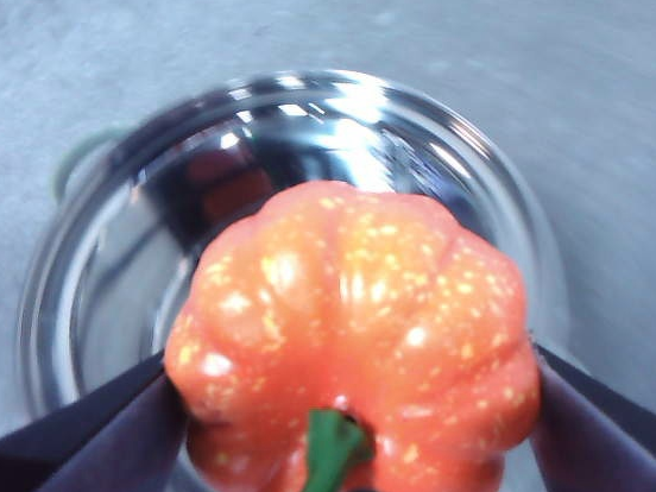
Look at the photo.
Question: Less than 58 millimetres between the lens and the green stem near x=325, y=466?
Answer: nope

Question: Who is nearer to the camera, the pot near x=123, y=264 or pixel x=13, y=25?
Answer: the pot near x=123, y=264

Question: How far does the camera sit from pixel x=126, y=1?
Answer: 584 millimetres

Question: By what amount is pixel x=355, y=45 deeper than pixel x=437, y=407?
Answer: 406 millimetres

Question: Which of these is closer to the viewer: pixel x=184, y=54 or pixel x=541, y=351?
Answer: pixel x=541, y=351

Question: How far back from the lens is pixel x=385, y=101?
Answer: 280 millimetres

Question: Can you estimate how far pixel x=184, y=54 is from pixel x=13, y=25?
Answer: 208 millimetres

